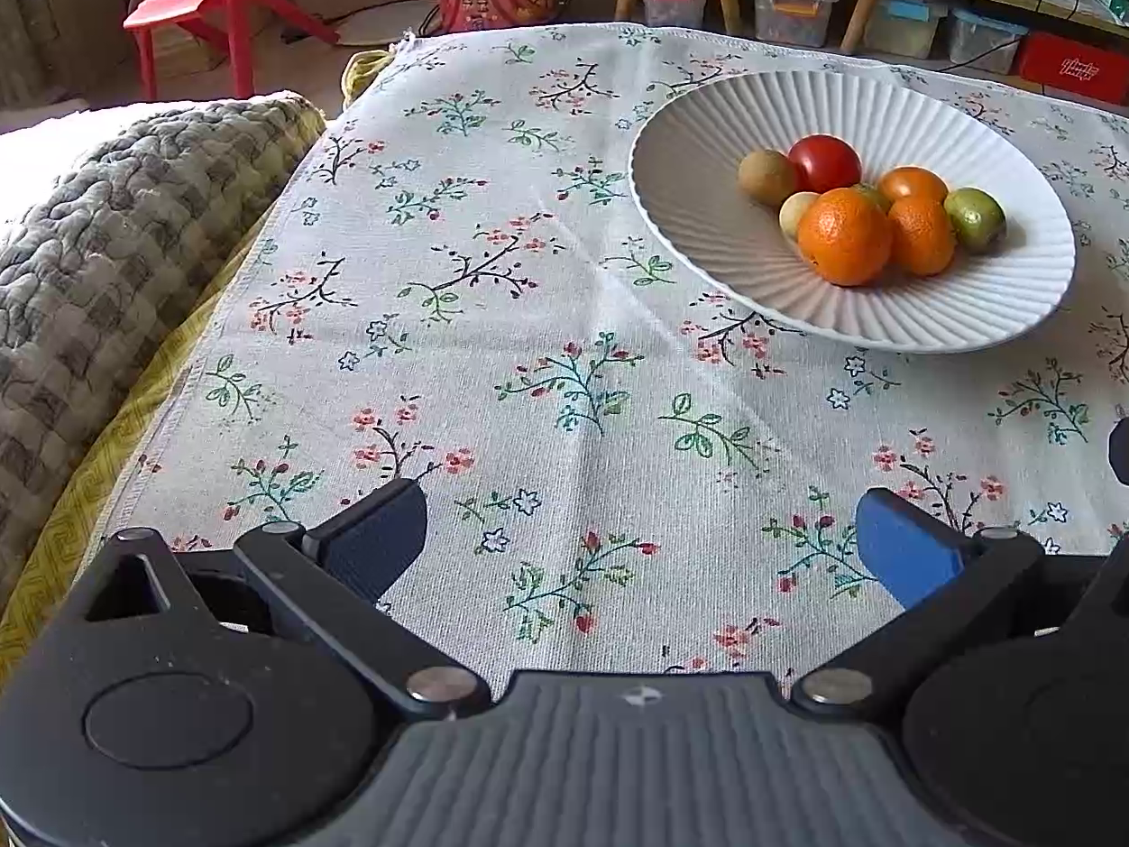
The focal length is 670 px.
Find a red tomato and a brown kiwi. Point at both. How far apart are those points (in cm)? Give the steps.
Red tomato: at (825, 160), depth ≈ 30.5 cm
Brown kiwi: at (766, 176), depth ≈ 30.1 cm
Difference across the image ≈ 3.2 cm
Depth difference = 30.5 - 30.1 = 0.4 cm
Straight-line distance = sqrt(difference across the image^2 + depth difference^2) = sqrt(3.2^2 + 0.4^2) = 3.2 cm
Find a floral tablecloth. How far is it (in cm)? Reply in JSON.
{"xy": [518, 349], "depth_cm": 26.7}
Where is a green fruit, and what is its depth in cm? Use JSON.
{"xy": [975, 218], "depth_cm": 26.9}
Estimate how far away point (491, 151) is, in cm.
36.1
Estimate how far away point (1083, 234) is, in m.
0.333
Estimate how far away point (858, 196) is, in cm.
26.2
